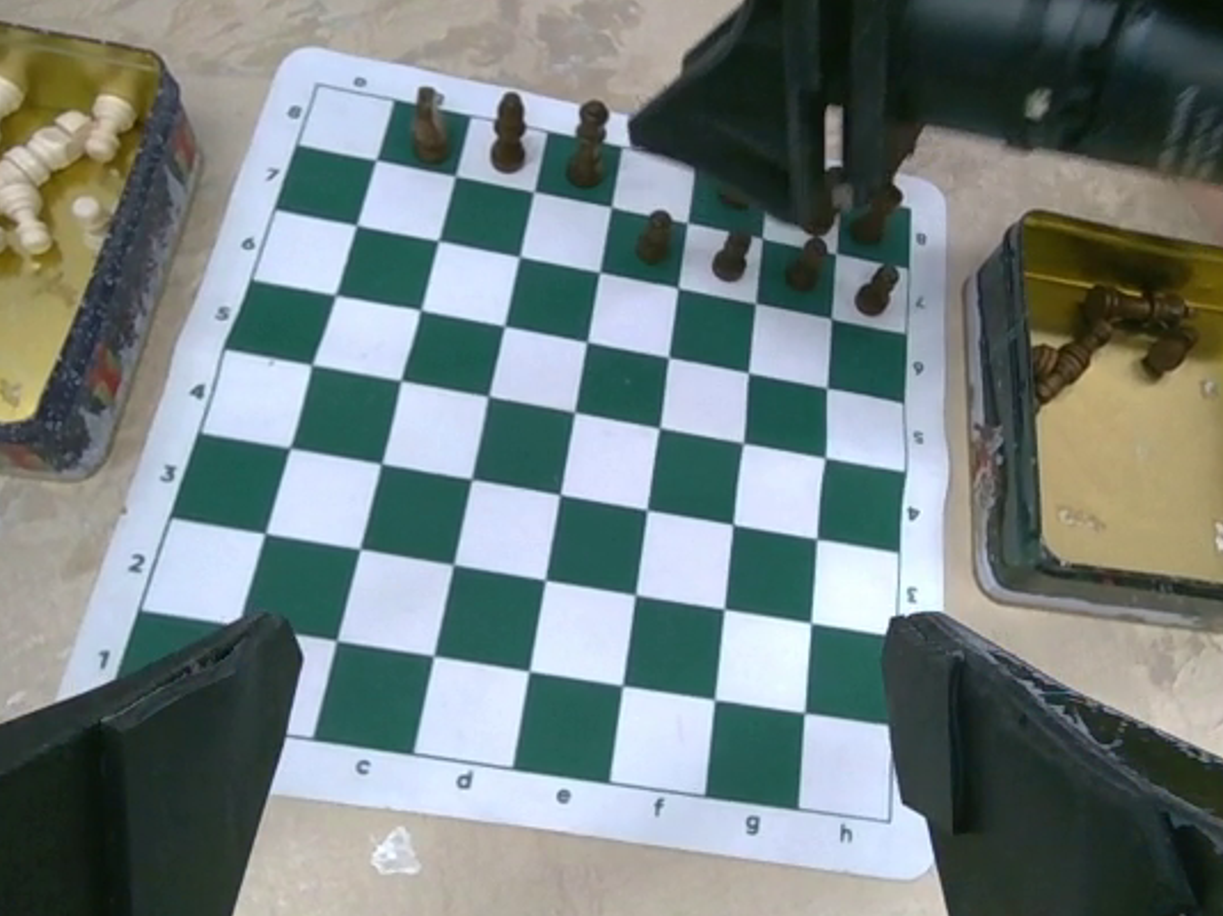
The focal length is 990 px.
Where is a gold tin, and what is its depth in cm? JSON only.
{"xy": [1187, 500], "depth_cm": 45.9}
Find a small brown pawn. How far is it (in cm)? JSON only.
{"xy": [871, 298], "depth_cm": 46.2}
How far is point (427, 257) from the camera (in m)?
0.44
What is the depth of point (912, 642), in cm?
14.6
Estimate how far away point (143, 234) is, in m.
0.39
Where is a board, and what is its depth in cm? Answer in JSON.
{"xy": [555, 461], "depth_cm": 41.5}
